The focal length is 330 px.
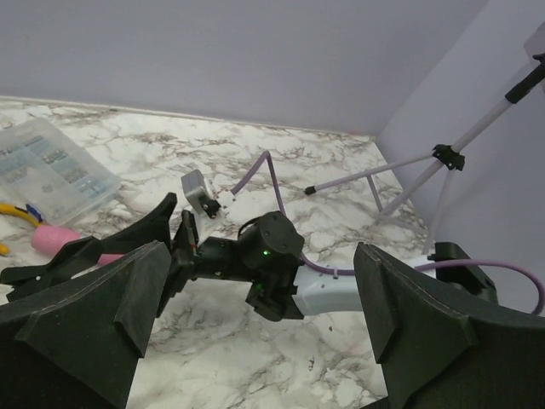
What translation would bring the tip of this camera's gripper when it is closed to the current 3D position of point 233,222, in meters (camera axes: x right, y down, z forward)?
(-0.080, 0.011, 0.551)

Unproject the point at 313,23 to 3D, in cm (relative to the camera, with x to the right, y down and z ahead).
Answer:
(8.6, -41.4, 74.1)

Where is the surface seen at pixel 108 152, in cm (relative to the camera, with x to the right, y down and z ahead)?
(-34.1, -11.4, 67.8)

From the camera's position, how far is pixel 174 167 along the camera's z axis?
0.722m

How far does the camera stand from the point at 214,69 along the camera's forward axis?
2.505 ft

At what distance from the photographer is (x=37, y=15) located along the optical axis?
57.5cm

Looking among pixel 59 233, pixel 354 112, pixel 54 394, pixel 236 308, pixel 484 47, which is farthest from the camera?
pixel 354 112

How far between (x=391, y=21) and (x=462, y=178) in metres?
0.447

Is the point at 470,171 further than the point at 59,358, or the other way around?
the point at 470,171

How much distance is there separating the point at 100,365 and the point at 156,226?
13.77 inches

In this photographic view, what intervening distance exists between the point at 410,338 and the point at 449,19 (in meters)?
0.993

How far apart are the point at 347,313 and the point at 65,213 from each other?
547 millimetres

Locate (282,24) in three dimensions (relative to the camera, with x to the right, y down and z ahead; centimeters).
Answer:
(1.5, -40.1, 72.1)

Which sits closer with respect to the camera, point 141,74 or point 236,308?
point 236,308

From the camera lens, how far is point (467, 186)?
88.9cm

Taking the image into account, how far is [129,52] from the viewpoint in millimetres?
674

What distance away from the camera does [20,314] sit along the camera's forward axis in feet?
0.230

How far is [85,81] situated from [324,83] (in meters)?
0.573

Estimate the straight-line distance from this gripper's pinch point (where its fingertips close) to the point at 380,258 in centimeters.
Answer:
5.3

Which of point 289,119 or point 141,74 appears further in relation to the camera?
point 289,119

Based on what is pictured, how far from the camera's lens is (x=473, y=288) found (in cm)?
39.2

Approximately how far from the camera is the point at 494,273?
2.742 ft

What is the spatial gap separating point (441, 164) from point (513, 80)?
320 millimetres

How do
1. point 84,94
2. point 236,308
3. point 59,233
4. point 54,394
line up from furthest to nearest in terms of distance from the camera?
1. point 84,94
2. point 236,308
3. point 59,233
4. point 54,394

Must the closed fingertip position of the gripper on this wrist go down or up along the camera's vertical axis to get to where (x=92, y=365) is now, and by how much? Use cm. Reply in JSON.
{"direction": "down", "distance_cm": 2.4}

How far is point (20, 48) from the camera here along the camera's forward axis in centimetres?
60.9

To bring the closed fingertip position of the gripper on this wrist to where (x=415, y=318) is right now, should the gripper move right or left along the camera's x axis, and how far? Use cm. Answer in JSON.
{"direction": "right", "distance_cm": 4.5}
